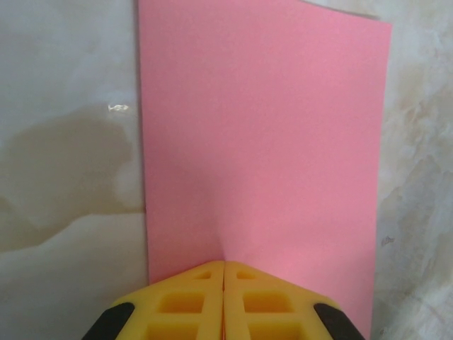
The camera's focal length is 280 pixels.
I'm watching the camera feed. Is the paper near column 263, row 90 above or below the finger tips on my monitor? Above
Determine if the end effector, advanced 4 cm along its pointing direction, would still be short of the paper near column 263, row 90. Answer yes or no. No
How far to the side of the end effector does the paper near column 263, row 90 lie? 1.2 cm right
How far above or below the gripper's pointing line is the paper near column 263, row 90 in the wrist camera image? 5.7 cm up
